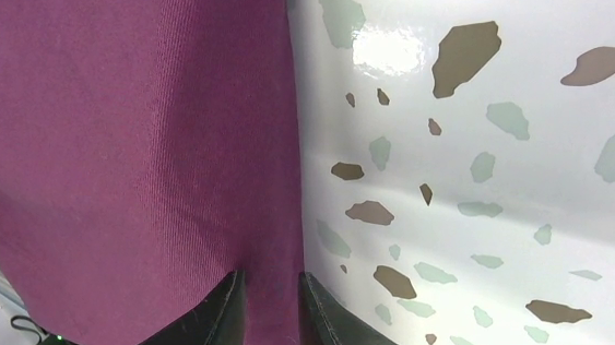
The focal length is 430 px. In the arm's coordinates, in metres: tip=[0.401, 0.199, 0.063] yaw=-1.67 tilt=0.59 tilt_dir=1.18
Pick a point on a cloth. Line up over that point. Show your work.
Cloth: pixel (102, 123)
Going straight down, the gripper lands at: (296, 250)
Error right in the picture ≈ -0.062 m
Error up in the picture ≈ 0.045 m
Picture right, in the arm's axes = (cos(yaw), sin(yaw)) = (cos(-1.67), sin(-1.67)) = (-0.099, -0.995)
Picture up, in the arm's axes = (-sin(yaw), cos(yaw)) = (0.995, -0.099)
Move = error right · picture right + error up · picture up = -0.062 · (-0.099, -0.995) + 0.045 · (0.995, -0.099) = (0.051, 0.057) m
New position = tip + move = (0.401, 0.199) + (0.051, 0.057) = (0.452, 0.256) m
Length of the move = √(0.051² + 0.057²) = 0.076 m
Lined up before moving (within 0.02 m)? 0.076 ≥ 0.02, so no
